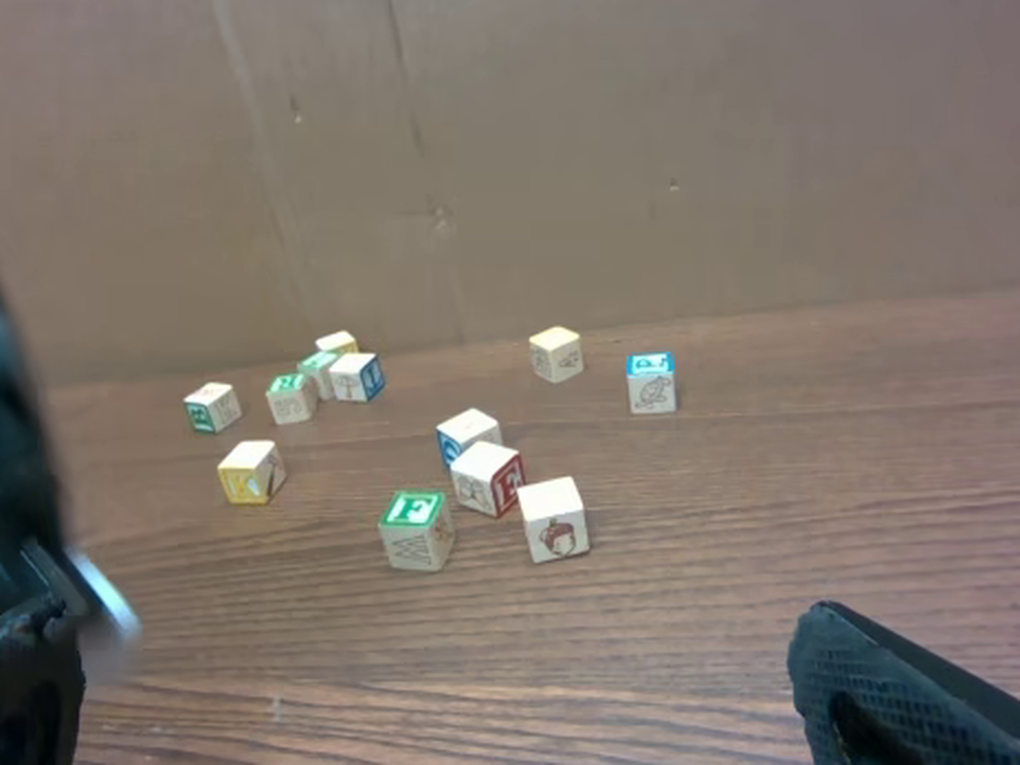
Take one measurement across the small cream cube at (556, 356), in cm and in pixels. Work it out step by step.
Actual size ≈ 4.2 cm
Opposite edges: (551, 327), (561, 381)
Size in the image = √((561 - 551)² + (381 - 327)²) = 55 px
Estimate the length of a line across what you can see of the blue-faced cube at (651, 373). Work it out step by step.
Actual size ≈ 4.0 cm
Opposite edges: (651, 352), (651, 412)
Size in the image = 412 - 352 = 60 px
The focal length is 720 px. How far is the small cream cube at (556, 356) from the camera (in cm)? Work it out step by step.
Distance = focal length × actual size / size in the image = 720 × 4.2 / 55 = 55.0 cm
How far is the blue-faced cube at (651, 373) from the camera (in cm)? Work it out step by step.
Distance = focal length × actual size / size in the image = 720 × 4.0 / 60 = 48.0 cm
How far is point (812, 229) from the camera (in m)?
0.556
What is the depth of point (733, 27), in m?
0.504
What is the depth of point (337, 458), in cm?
51.6
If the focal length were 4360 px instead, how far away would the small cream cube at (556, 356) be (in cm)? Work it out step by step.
Distance = focal length × actual size / size in the image = 4360 × 4.2 / 55 = 332.9 cm
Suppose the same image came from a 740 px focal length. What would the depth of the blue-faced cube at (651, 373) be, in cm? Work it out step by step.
Distance = focal length × actual size / size in the image = 740 × 4.0 / 60 = 49.3 cm
